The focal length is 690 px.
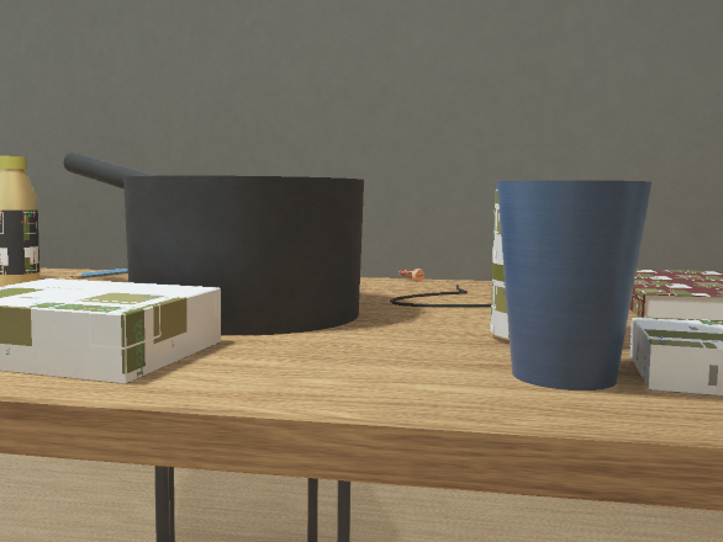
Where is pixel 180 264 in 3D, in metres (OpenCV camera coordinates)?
(-0.131, -0.005, 0.495)

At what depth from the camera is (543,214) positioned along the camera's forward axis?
0.361 meters

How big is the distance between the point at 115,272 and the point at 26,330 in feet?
1.593

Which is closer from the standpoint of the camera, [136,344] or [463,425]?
[463,425]

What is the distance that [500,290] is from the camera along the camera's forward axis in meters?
0.486

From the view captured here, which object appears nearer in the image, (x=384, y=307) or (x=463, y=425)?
(x=463, y=425)

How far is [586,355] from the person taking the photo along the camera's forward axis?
0.369 m

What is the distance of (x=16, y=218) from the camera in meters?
0.710

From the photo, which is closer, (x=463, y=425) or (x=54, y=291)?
(x=463, y=425)

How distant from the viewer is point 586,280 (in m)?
0.360

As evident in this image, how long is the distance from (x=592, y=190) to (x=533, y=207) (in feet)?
0.098

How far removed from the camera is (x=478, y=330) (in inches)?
20.98

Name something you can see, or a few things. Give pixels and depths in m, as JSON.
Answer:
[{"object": "box", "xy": [70, 328], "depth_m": 0.370}, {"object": "bottle", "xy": [14, 224], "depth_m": 0.709}, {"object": "cup", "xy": [570, 276], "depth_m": 0.361}, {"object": "book", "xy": [714, 297], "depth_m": 0.590}]

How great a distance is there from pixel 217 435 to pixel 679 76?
2.661 metres

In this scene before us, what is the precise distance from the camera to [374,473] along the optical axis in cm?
31.8

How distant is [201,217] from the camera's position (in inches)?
19.15

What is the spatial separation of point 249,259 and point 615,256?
24.6 centimetres

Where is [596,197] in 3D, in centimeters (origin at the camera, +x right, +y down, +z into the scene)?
(11.7, -3.7, 35.1)
